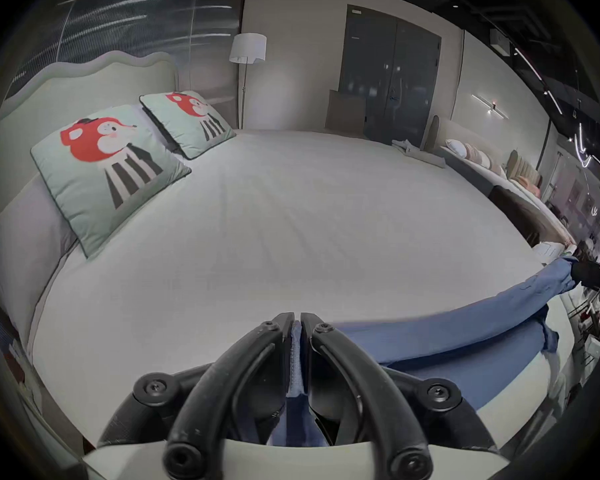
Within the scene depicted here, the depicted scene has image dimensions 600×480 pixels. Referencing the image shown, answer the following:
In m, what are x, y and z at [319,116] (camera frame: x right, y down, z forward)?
(0.261, -1.690, 2.216)

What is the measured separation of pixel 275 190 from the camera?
0.454 m

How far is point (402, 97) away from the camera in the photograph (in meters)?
1.920

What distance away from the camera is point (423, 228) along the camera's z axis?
388 mm

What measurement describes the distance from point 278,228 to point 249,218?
0.217 ft

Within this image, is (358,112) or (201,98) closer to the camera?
(201,98)

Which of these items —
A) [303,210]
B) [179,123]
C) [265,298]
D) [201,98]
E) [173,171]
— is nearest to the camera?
[265,298]

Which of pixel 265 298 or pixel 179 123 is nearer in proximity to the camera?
pixel 265 298

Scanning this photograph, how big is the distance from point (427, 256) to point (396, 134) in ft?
9.335

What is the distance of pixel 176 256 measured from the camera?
0.914 feet

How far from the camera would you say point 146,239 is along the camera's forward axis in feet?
0.976

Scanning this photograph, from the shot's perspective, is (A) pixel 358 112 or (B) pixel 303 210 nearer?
(B) pixel 303 210

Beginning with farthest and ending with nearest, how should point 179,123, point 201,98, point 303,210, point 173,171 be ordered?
point 201,98, point 179,123, point 173,171, point 303,210

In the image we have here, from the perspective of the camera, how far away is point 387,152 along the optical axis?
909mm

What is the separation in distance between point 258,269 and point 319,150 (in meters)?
0.675

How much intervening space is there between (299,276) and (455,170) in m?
2.678

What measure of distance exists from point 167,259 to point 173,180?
1.055ft

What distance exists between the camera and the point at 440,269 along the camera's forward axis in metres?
0.296

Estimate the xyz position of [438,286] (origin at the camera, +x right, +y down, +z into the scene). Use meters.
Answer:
(0.241, 0.082, 0.266)

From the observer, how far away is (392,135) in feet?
7.680

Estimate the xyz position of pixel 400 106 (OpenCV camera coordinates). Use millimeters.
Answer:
(1441, -1915, 2025)

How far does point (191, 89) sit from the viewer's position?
1101 mm

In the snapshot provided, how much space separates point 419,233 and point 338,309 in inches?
11.00
